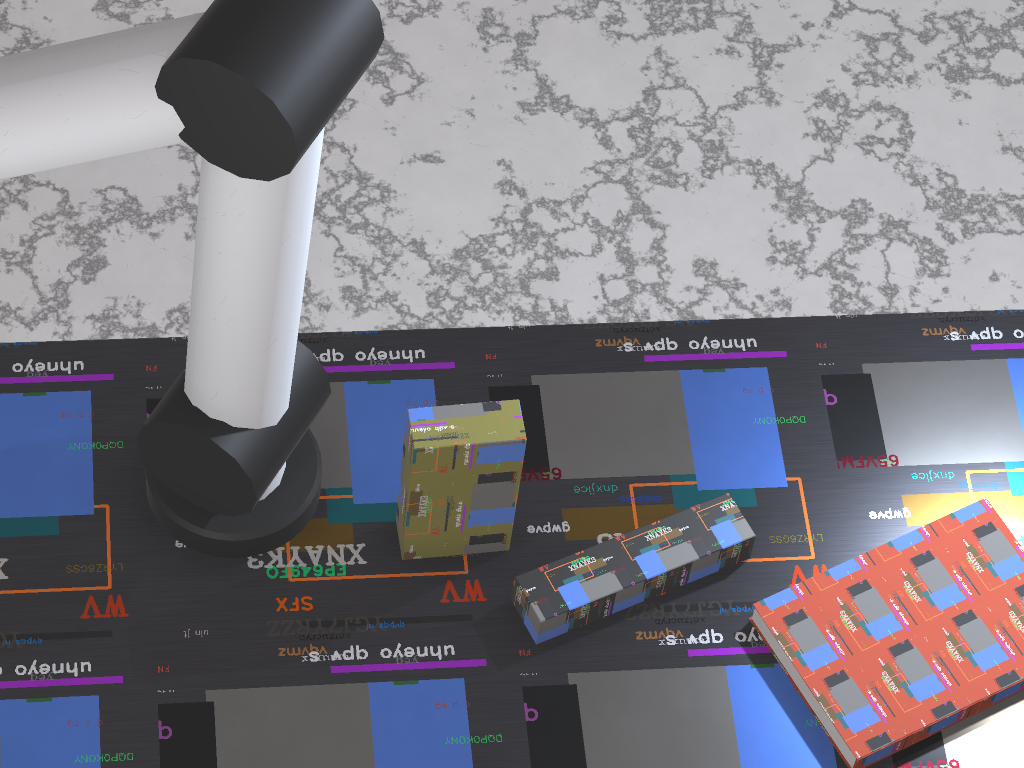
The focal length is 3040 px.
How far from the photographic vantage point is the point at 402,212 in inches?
139.97

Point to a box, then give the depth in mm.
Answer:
(460,478), 2400 mm

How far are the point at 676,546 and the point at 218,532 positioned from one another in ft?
1.22

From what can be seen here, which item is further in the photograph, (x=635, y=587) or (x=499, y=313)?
(x=499, y=313)

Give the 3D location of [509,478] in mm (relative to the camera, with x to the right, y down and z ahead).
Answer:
(-2, 75, 2411)

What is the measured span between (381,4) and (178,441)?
144.8cm

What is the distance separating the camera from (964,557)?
98.85 inches

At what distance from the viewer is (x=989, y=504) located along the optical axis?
8.340 ft

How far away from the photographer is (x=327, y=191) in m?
3.56

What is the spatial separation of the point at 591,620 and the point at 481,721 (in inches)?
5.09

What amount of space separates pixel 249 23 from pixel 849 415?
80.8cm

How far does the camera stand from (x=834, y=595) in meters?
2.48

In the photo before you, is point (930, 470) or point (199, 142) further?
point (930, 470)

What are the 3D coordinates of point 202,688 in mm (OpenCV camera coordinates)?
(-245, 241, 2411)

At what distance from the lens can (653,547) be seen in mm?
2475

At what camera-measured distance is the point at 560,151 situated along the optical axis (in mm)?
3626

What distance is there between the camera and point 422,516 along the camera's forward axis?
243.9 cm
